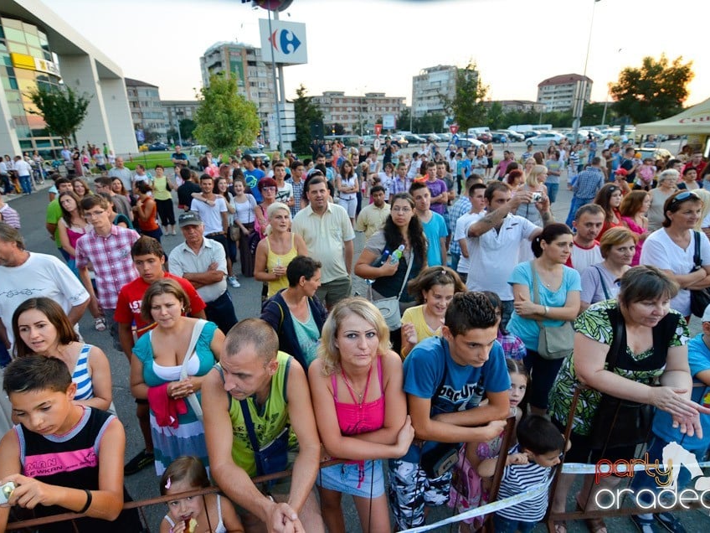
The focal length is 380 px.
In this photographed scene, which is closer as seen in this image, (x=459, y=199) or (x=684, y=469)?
(x=684, y=469)

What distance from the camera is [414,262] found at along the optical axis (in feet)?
12.4

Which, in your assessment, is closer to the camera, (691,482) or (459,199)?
(691,482)

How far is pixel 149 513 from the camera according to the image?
2637 millimetres

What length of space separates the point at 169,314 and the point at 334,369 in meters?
1.21

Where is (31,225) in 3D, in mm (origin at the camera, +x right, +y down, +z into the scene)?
(-10090, -1266, 11263)

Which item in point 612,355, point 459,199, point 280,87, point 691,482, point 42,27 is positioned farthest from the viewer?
point 42,27

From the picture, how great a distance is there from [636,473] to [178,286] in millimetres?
3309

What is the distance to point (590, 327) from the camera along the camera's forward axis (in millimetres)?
2173

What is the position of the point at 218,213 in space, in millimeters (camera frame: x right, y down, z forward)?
(-2371, -918, 6383)

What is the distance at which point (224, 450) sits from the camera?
5.95ft

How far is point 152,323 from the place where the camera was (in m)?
2.68

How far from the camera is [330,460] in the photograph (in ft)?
6.42

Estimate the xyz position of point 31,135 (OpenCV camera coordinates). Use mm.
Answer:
(-22687, -9180, 25325)

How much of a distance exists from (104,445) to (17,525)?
413 mm

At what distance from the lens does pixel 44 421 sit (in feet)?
5.24

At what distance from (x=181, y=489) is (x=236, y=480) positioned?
1.58ft

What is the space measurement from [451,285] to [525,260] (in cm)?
213

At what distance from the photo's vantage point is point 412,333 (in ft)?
8.39

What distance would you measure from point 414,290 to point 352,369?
3.43 feet

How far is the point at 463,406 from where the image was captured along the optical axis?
213 cm

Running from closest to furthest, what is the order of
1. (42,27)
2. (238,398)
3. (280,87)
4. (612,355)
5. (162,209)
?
1. (238,398)
2. (612,355)
3. (162,209)
4. (280,87)
5. (42,27)

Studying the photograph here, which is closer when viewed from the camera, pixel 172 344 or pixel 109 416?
pixel 109 416
